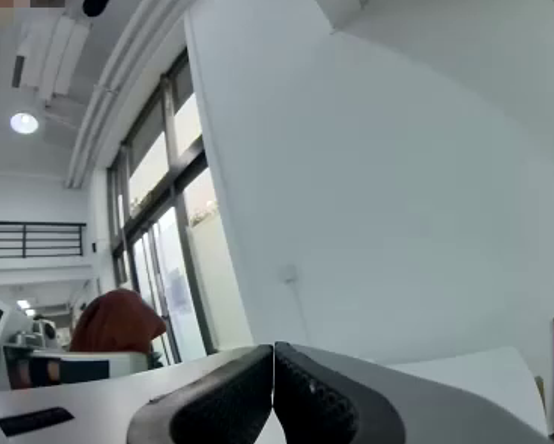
Need depth of the point at [64, 296] from the camera. No need to be exact. Answer: 3.5 m.
For the point at [338, 381] and the point at [165, 106], whose distance to the camera is larger? Answer: The point at [165, 106].
Distance of the point at [160, 97] from the lens? No need to be exact. Answer: 3.1 m.
Estimate how far from the lens the point at [412, 120] is. No need to be exact. Answer: 0.8 m.
In this picture, how far from the camera is the point at [210, 118]? No need to be exact. Answer: 1.7 m.
Judging from the image, how far is the point at [160, 97] from the point at [334, 109]? No need to be exact. Answer: 3.2 m.
Estimate the distance from the camera to the point at [334, 109]. No need to be exact. Answer: 1.1 m.
